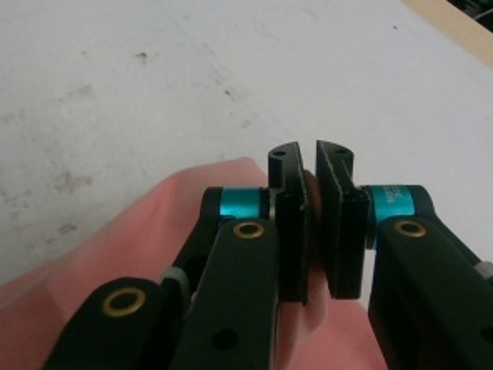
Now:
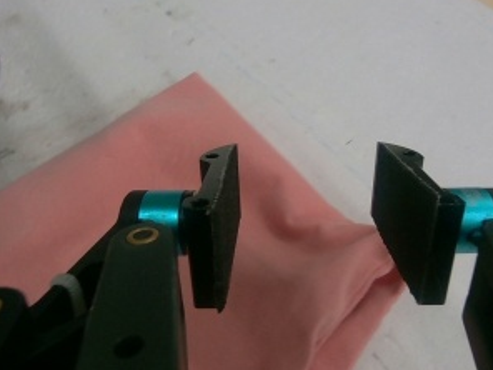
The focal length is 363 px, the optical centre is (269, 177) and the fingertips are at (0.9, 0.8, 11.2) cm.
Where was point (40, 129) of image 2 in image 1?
[101, 205]
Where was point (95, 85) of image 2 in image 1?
[155, 164]
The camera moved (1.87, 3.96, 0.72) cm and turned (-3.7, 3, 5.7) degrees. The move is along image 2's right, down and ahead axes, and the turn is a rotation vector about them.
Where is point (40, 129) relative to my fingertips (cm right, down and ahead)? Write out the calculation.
Same point in image 1: (101, 205)
Lens distortion: small
Without the rotation = (101, 205) rotated by (3.7, -3, -5.7) degrees = (81, 200)
Disparity in y = 200 - 129 = 71 px
Pixels from centre = 200 - 177 = 23 px
Depth = (focal length * move down - pixels from centre * move ahead) / disparity = (363 * 3.96 - 23 * 0.72) / 71 = (1437.48 - 16.56) / 71 = 1420.92 / 71 = 20.0 cm
Right of the camera ~ -12.8 cm
Down from the camera ~ -2.7 cm
Offset = (right, down, depth) - fingertips = (-12.8, -2.7, 20.0) - (0.9, 0.8, 11.2) = (-13.7, -3.5, 8.8) cm
Between the fingers? no
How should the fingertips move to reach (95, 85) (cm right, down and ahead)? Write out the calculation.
Same point in image 1: (155, 164)
Lens distortion: small
Without the rotation = (155, 164) rotated by (3.7, -3, -5.7) degrees = (131, 153)
Disparity in y = 153 - 85 = 68 px
Pixels from centre = 153 - 177 = -24 px
Depth = (focal length * move down - pixels from centre * move ahead) / disparity = (363 * 3.96 - (-24) * 0.72) / 68 = (1437.48 - (-17.28)) / 68 = 1454.76 / 68 = 21.4 cm
Right of the camera = (x - centre x) * depth / focal length = (95 - 269) * 21.4 / 363 = -10.3 cm
Down from the camera = (y - centre y) * depth / focal length = (85 - 177) * 21.4 / 363 = -5.4 cm
Offset = (right, down, depth) - fingertips = (-10.3, -5.4, 21.4) - (0.9, 0.8, 11.2) = (-11.2, -6.2, 10.2) cm
Between the fingers? no
